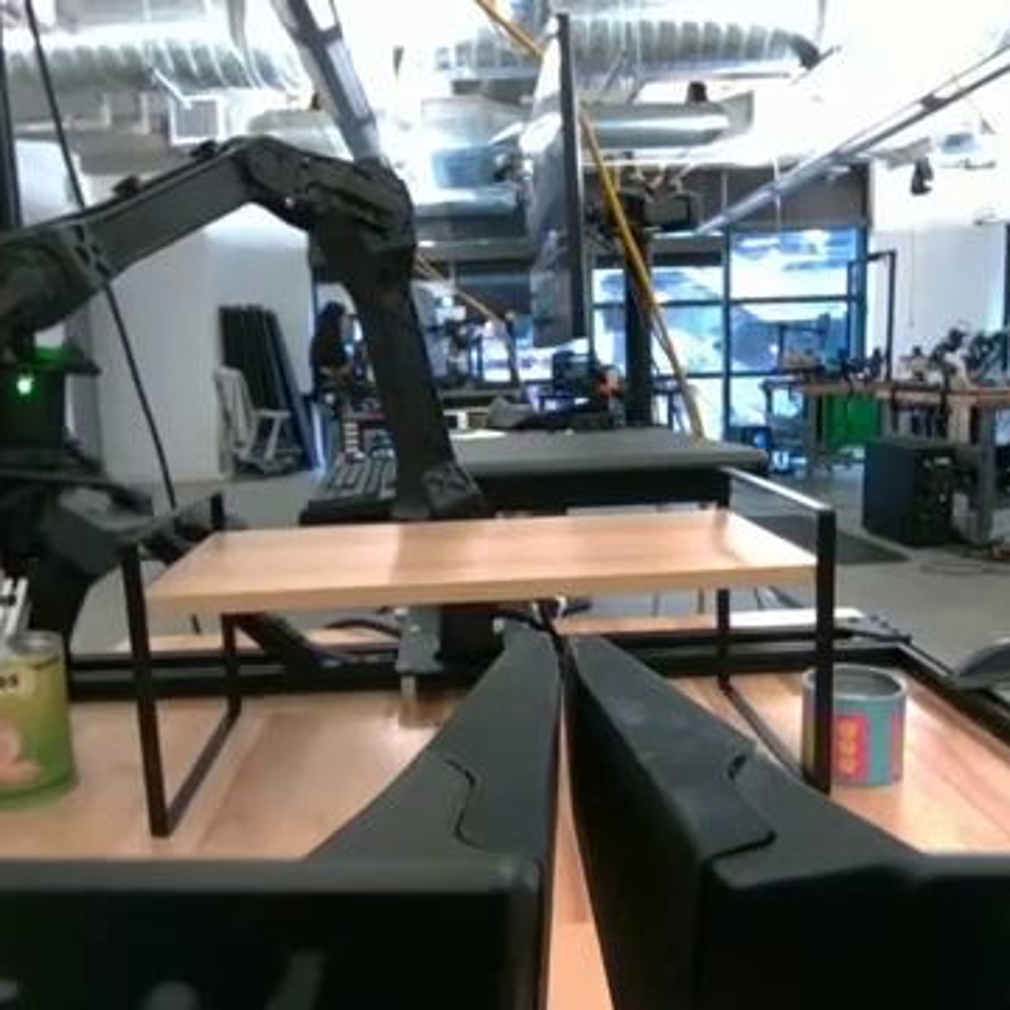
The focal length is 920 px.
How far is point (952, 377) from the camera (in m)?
4.99
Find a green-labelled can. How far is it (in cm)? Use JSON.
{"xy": [18, 716], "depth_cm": 57.4}
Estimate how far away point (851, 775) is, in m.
0.57
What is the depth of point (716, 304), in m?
5.55
